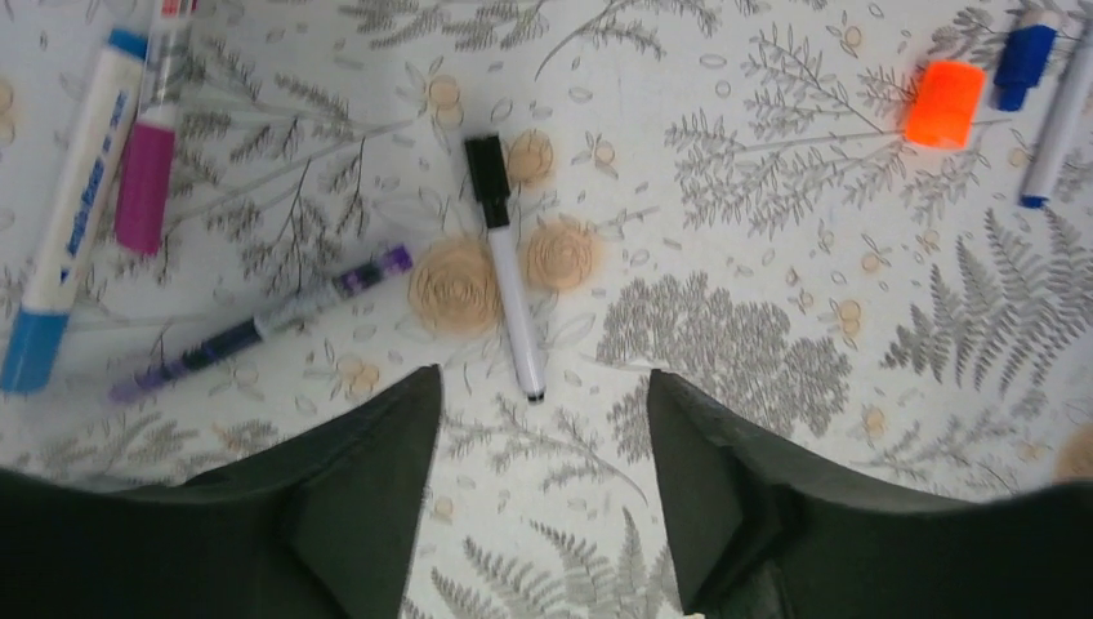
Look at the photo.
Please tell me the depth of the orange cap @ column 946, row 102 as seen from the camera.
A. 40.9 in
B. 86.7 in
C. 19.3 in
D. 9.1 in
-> D
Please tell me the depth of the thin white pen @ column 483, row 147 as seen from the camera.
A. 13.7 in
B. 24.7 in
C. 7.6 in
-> C
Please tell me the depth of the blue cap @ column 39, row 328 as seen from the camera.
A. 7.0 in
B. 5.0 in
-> A
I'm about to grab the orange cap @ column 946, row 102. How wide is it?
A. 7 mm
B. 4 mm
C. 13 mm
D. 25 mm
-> D
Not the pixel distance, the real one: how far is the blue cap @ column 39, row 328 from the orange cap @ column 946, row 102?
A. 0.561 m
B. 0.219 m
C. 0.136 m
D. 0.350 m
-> D
